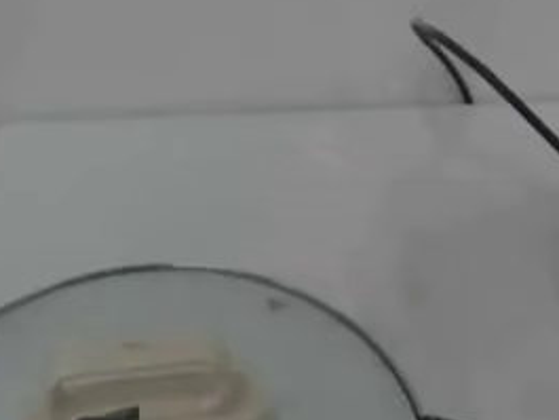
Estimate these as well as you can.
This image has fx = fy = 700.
Question: Please determine how far apart pixel (290, 96) and pixel (541, 87) are. Use metres. Just the number.
Answer: 0.243

Question: Report the depth value at pixel (376, 7). Use metres. Just the number.
Answer: 0.623

Question: What depth does the camera see pixel (290, 96) at? Use metres. Just the number.
Answer: 0.656

Question: For this photo, is pixel (285, 330) or pixel (205, 258) closer to the camera?
Answer: pixel (285, 330)

Question: Using depth, how far is pixel (285, 330) from pixel (235, 311)? Use metres. Just the number.
Answer: 0.034

Question: Which is closest to the camera between pixel (541, 87) and pixel (235, 311)?
Answer: pixel (235, 311)

